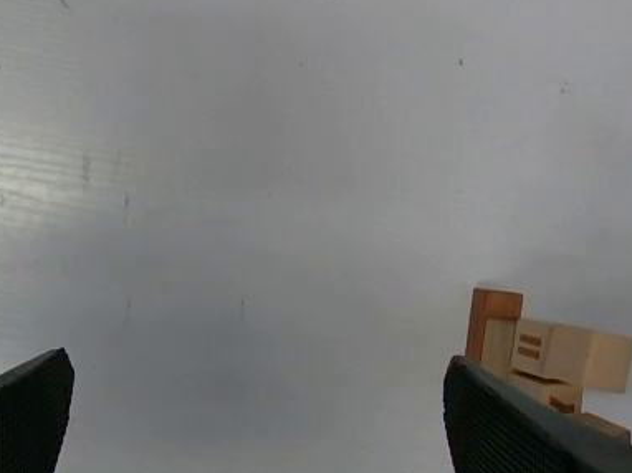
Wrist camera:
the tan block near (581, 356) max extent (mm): 63
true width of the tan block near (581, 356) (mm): 30
